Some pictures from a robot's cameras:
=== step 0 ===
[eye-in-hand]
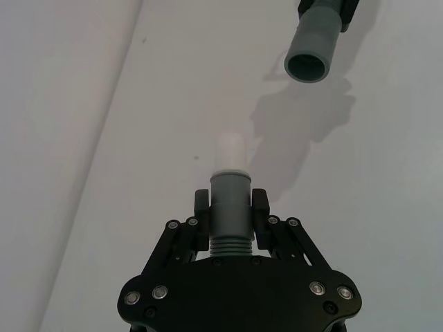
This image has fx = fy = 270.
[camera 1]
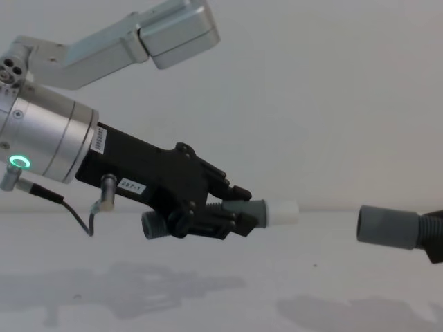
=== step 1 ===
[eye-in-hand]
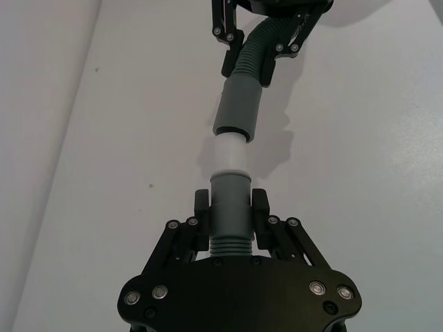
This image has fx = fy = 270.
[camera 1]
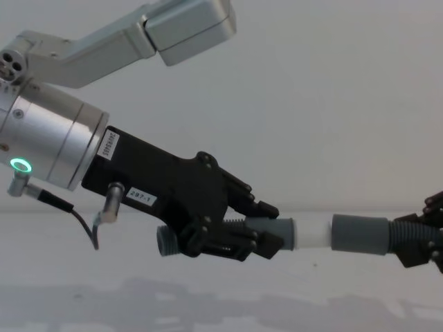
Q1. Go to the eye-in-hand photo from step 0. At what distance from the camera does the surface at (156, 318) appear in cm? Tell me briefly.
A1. Approximately 8.5cm.

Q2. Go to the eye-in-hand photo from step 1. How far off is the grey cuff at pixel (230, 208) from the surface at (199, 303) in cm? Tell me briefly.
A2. They're about 6.3cm apart.

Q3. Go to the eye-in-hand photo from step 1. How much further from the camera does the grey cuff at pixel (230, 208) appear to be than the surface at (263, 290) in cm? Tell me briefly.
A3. Around 5.3cm deeper.

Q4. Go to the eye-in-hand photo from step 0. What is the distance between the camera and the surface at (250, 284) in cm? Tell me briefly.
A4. It's roughly 9.6cm from the lens.

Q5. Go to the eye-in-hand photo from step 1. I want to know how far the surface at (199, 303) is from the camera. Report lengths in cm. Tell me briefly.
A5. The camera is 8.6cm from the surface at (199, 303).

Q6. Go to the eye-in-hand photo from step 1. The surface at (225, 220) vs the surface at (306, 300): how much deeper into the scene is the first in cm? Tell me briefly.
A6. About 5.3cm further away.

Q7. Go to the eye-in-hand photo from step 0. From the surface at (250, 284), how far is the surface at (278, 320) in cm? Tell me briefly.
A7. About 1.5cm.

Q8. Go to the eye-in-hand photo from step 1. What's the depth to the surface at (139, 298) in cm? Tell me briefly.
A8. Roughly 8.8cm from the viewpoint.

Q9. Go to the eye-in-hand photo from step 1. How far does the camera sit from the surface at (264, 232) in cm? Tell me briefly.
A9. 13.7cm.

